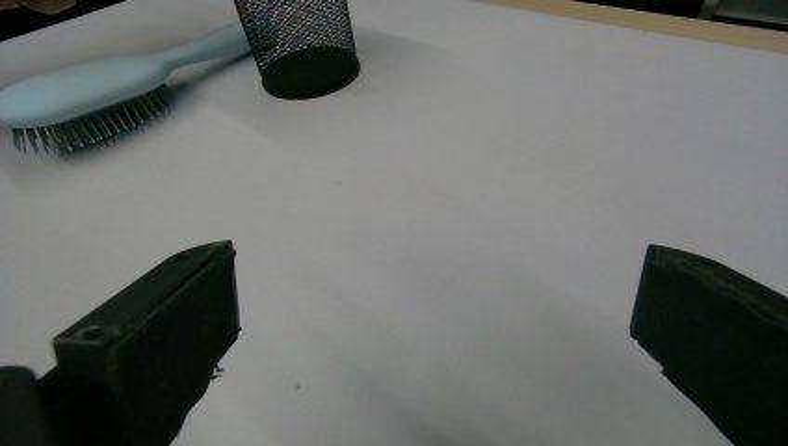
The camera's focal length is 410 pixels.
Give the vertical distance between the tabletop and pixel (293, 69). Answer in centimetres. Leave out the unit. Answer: 2.2
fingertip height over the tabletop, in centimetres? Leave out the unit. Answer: 6.9
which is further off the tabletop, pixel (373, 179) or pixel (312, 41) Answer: pixel (312, 41)
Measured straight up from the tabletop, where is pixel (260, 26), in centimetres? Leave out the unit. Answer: 5.5
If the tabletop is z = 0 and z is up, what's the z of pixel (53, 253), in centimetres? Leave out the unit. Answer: 0.0
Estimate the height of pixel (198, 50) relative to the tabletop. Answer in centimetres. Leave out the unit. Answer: 2.5
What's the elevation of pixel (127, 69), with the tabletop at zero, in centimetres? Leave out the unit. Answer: 3.9
